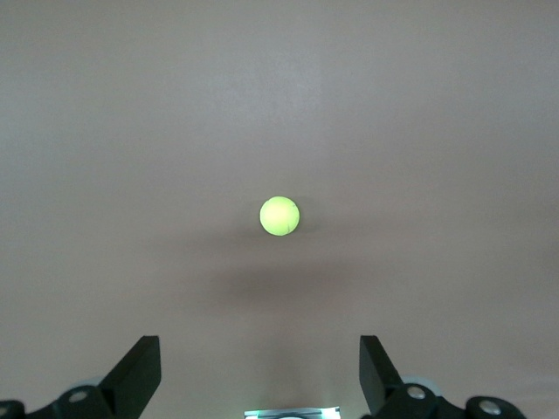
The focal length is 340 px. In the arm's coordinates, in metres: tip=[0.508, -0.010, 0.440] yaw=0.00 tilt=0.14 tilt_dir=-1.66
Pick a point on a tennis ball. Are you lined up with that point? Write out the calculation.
Tennis ball: pixel (280, 211)
Going straight down, the gripper lands at: (278, 196)
Gap right in the image ≈ 0.004 m
Gap up in the image ≈ -0.022 m
Image right, in the arm's axes = (cos(yaw), sin(yaw)) = (cos(0.00), sin(0.00)) = (1.000, 0.000)
Image up, in the arm's axes = (-sin(yaw), cos(yaw)) = (0.000, 1.000)
Move = gap right * image right + gap up * image up = 0.004 * (1.000, 0.000) + (-0.022) * (0.000, 1.000) = (0.004, -0.022) m
New position = tip + move = (0.508, -0.010) + (0.004, -0.022) = (0.512, -0.032) m
Length of the move = sqrt(0.004^2 + (-0.022)^2) = 0.022 m
Lined up (within 0.02 m)? 0.022 >= 0.02, so no
